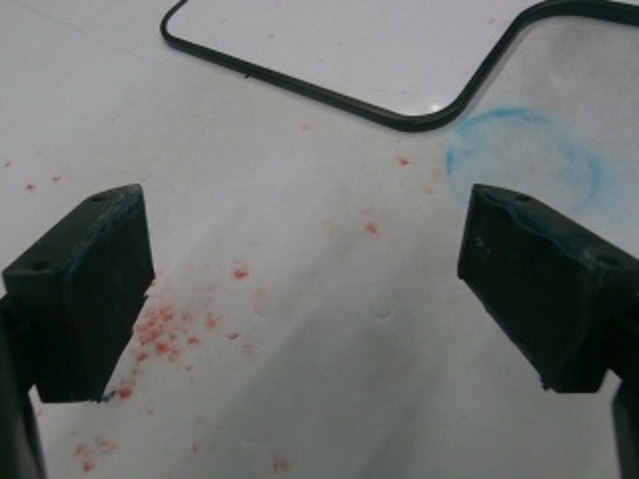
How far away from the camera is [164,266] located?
0.148m

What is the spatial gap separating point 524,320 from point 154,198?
0.437ft

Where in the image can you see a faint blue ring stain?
(524, 160)

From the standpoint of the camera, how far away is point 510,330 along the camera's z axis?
0.300ft

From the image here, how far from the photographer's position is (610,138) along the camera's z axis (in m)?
0.147

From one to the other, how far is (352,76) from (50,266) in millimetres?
140

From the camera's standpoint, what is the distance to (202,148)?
0.174m

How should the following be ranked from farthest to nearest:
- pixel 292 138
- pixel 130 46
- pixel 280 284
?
pixel 130 46 → pixel 292 138 → pixel 280 284

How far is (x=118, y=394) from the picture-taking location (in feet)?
0.421

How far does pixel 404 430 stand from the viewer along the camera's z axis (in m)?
0.113

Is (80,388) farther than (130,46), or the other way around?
(130,46)

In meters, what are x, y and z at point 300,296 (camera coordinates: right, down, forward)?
(-0.006, 0.018, 0.136)

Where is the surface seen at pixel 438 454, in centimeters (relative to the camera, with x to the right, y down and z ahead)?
(2.9, 5.3, 11.0)

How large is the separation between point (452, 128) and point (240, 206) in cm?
8.1

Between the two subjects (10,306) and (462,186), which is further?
(462,186)

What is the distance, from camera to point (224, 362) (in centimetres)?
12.9

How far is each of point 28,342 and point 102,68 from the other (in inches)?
7.40

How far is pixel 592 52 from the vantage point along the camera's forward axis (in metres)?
0.166
